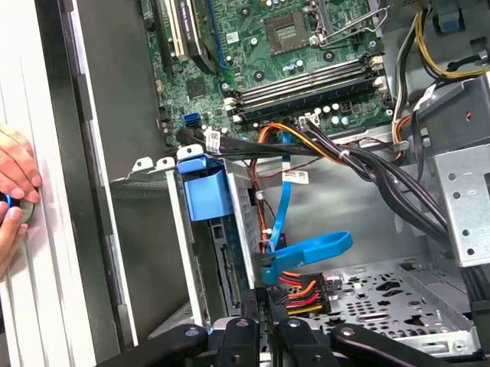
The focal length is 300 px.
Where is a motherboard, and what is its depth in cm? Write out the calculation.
Pixel: (240, 65)
Endpoints: (154, 73), (382, 63)
Size in pixels = √((382 − 154)² + (73 − 63)²) = 228 px
Real size ≈ 24.8 cm
Distance = focal length × real size / size in pixels = 300 × 24.8 / 228 = 32.6 cm
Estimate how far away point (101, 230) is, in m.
0.191
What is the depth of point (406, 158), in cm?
27.3
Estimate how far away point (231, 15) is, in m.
0.338
